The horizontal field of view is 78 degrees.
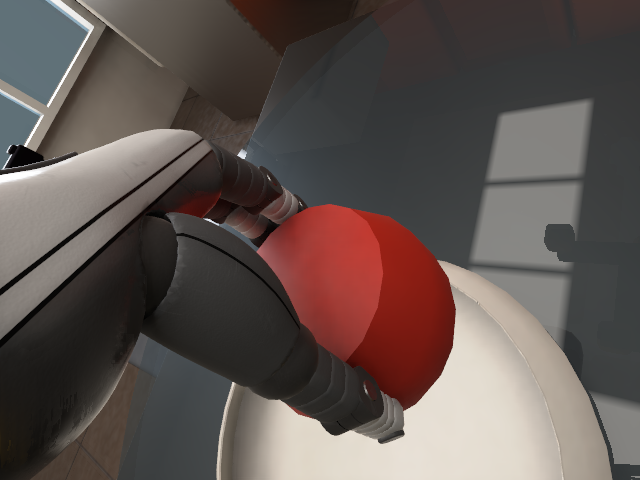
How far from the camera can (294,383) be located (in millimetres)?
104

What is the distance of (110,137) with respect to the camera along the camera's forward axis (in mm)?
2682

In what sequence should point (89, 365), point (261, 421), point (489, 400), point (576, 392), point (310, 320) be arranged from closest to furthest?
1. point (89, 365)
2. point (310, 320)
3. point (576, 392)
4. point (489, 400)
5. point (261, 421)

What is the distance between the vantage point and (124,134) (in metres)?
2.749

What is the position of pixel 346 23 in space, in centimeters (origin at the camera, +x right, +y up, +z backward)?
(5.0, 41.0, -75.6)

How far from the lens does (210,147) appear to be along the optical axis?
12.9 cm

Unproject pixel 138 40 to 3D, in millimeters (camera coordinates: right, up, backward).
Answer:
(-872, 959, -1916)

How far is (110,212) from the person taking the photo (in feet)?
0.238

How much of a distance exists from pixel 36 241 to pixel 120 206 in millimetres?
18

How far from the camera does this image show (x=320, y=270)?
0.466 feet

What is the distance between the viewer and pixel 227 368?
0.094 m

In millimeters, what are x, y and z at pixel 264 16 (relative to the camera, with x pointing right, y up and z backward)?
(-231, 930, -1659)

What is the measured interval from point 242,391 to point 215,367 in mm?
379

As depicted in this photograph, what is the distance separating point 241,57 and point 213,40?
135mm

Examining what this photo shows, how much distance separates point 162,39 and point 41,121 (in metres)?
1.024

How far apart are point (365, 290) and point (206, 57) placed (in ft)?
6.677

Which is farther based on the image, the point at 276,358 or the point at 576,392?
the point at 576,392

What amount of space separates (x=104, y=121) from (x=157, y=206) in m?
3.020

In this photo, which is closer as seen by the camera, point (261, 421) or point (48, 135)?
point (261, 421)

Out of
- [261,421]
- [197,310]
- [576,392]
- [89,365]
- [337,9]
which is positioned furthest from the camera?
[337,9]

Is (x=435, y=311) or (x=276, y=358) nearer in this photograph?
(x=276, y=358)

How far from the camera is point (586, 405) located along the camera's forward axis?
256 mm

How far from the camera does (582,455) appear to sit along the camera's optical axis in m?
0.231
